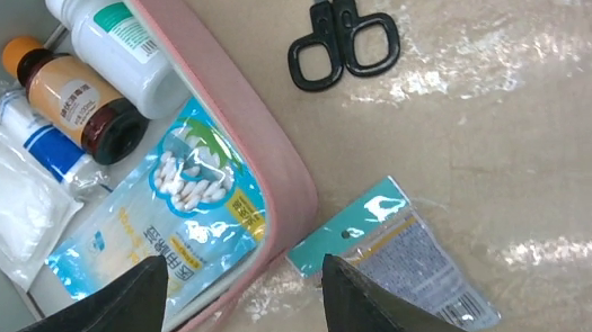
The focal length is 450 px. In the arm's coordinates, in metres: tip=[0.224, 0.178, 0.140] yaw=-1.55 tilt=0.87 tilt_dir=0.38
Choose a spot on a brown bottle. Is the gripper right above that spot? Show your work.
Brown bottle: at (63, 88)
Where the gripper would land: (325, 228)
Offset right in the image ≈ -0.146 m
Offset up in the image ≈ 0.083 m
Image right, in the arm's axes = (cos(yaw), sin(yaw)) = (cos(-1.55), sin(-1.55)) = (0.021, -1.000)
Image up, in the arm's axes = (-sin(yaw), cos(yaw)) = (1.000, 0.021)
Move = offset right × image right + offset up × image up = -0.146 × (0.021, -1.000) + 0.083 × (1.000, 0.021) = (0.080, 0.148) m
Target = tip + move = (0.224, 0.178) + (0.080, 0.148) = (0.304, 0.326) m
Distance to move = √(0.080² + 0.148²) = 0.168 m
Lined up (within 0.02 m)? 0.168 ≥ 0.02, so no
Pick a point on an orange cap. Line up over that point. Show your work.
Orange cap: at (18, 46)
Where the gripper would land: (325, 228)
Offset right in the image ≈ -0.189 m
Offset up in the image ≈ 0.114 m
Image right, in the arm's axes = (cos(yaw), sin(yaw)) = (cos(-1.55), sin(-1.55)) = (0.021, -1.000)
Image up, in the arm's axes = (-sin(yaw), cos(yaw)) = (1.000, 0.021)
Move = offset right × image right + offset up × image up = -0.189 × (0.021, -1.000) + 0.114 × (1.000, 0.021) = (0.110, 0.191) m
Target = tip + move = (0.224, 0.178) + (0.110, 0.191) = (0.334, 0.369) m
Distance to move = √(0.110² + 0.191²) = 0.220 m
Lined up before the move (within 0.02 m)? 0.220 ≥ 0.02, so no
